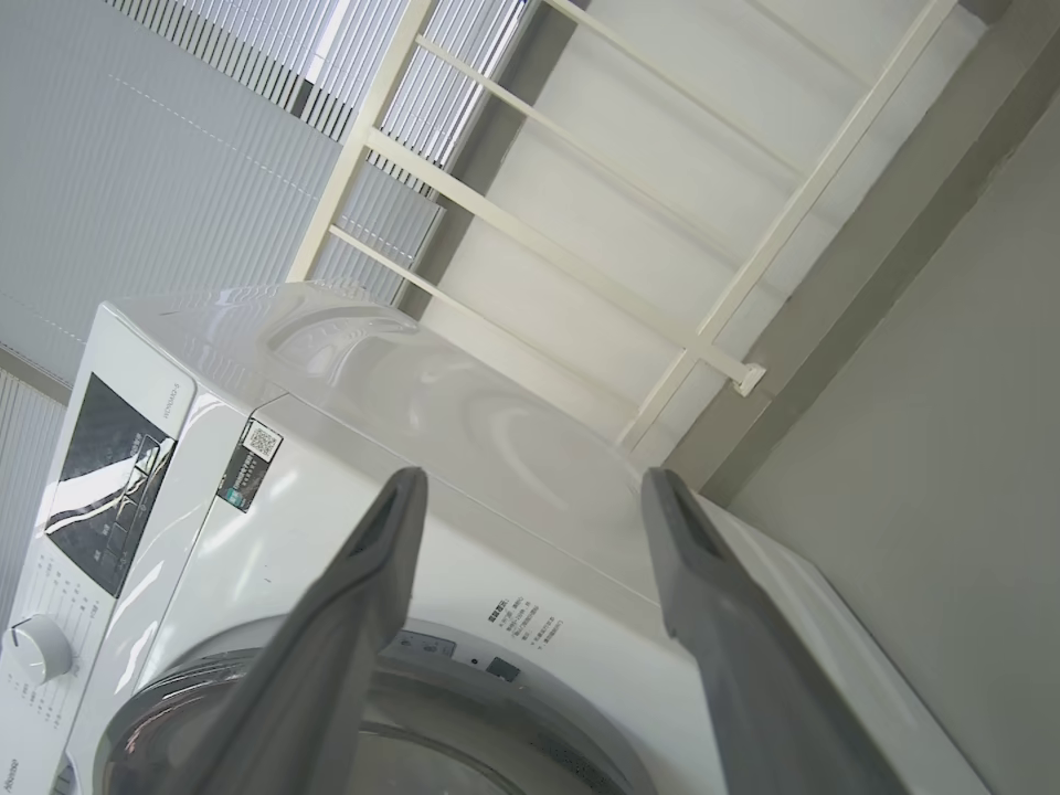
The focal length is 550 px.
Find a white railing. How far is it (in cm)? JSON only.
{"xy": [364, 139], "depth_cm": 91.8}
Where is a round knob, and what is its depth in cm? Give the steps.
Pixel: (35, 642)
Edge pixels: (18, 623), (61, 672)
Apparent size = √((61 - 18)² + (672 - 623)²) = 65 px
Physical size ≈ 5.1 cm
Depth = focal length × physical size / apparent size = 550 × 5.1 / 65 = 43.2 cm
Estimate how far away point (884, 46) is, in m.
0.917
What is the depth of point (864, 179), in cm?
103.8
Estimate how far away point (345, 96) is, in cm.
109.6
